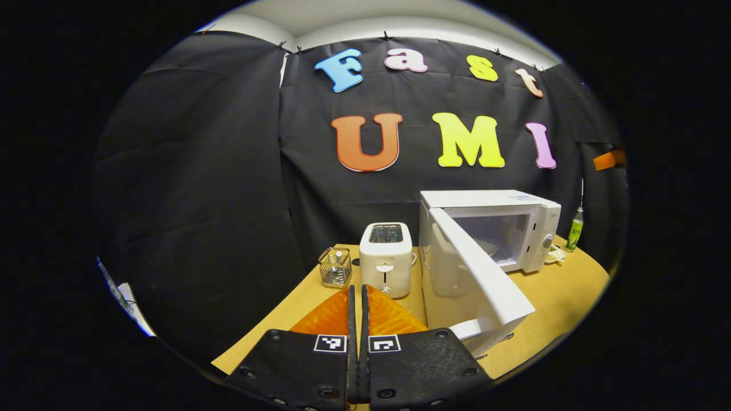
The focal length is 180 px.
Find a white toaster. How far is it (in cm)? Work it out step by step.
Pixel: (386, 250)
Edges: (360, 260), (412, 260)
Apparent span = 412 − 360 = 52 px
Actual span ≈ 10.8 cm
Depth = focal length × actual span ÷ apparent span = 180 × 10.8 ÷ 52 = 37.4 cm
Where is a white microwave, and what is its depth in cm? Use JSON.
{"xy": [486, 227], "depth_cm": 49.6}
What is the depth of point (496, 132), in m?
0.62
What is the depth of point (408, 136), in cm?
69.4
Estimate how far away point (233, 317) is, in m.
0.48
